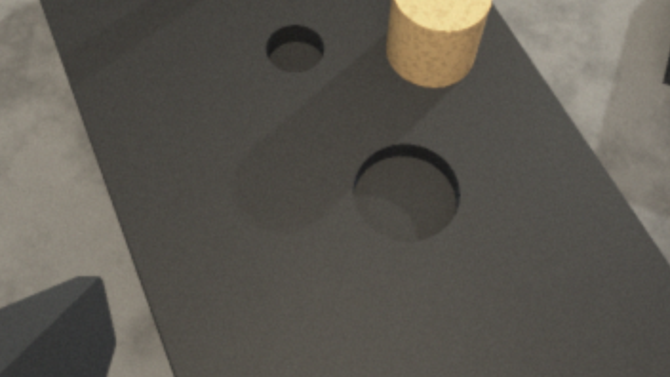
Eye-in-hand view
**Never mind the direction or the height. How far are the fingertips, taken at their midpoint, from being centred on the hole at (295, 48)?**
9.8 centimeters.

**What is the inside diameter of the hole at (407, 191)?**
2.8 centimeters.

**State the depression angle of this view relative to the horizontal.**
65 deg.

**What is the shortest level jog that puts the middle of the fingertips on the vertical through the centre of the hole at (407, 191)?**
5.2 centimeters.

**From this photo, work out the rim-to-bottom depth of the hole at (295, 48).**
0.8 centimeters.

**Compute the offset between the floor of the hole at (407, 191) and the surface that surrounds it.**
0.7 centimeters.

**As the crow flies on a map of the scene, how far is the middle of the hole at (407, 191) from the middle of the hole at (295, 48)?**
5.4 centimeters.

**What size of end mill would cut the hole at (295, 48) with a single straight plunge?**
1.7 centimeters.

